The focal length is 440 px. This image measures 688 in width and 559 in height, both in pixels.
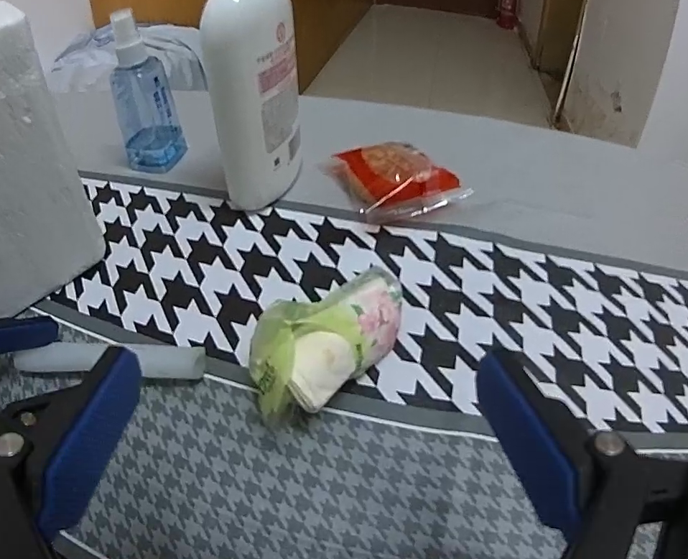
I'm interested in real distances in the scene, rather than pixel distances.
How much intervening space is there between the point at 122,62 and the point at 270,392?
9.79 inches

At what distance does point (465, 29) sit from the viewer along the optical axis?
2793mm

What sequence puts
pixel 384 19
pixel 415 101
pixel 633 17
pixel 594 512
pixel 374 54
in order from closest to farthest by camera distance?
pixel 594 512 < pixel 633 17 < pixel 415 101 < pixel 374 54 < pixel 384 19

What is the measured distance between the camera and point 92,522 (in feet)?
0.490

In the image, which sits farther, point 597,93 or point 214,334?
point 597,93

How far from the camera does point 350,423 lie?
191mm

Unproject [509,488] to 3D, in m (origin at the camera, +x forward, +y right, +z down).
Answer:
(0.168, 0.073, 0.093)

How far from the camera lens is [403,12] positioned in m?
3.014

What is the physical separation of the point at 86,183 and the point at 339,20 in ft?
8.130

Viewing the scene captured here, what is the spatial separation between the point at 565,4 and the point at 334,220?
2577 mm

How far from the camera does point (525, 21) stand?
2552 millimetres

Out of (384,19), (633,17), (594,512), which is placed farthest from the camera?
(384,19)

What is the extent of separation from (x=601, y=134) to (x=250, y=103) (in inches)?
59.45

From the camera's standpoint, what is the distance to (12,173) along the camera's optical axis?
17.3cm

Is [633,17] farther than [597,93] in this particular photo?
No

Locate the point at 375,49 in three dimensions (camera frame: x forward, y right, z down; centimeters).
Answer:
(242.1, 21.3, -139.2)

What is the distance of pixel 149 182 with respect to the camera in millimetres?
306

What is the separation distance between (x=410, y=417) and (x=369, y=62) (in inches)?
96.84

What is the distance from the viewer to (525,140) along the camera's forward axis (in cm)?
34.5

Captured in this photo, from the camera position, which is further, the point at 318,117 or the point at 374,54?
the point at 374,54

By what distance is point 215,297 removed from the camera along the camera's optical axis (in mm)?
237

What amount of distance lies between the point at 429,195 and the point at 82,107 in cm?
39.2

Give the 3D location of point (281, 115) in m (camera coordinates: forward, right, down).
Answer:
(0.251, -0.037, -0.099)
